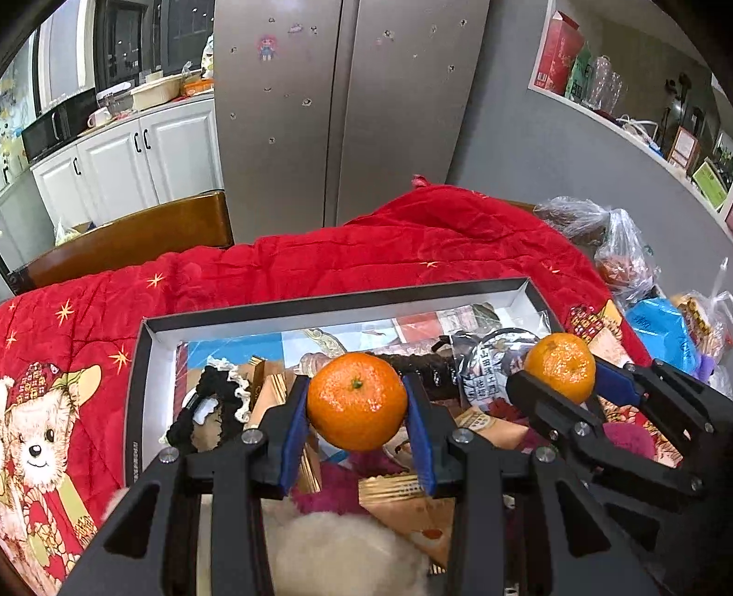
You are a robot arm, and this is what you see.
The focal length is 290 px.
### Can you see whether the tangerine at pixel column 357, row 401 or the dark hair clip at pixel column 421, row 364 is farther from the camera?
the dark hair clip

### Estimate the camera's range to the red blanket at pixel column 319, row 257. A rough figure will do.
26 centimeters

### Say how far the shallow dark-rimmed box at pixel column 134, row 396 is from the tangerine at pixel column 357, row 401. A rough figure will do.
14 centimeters

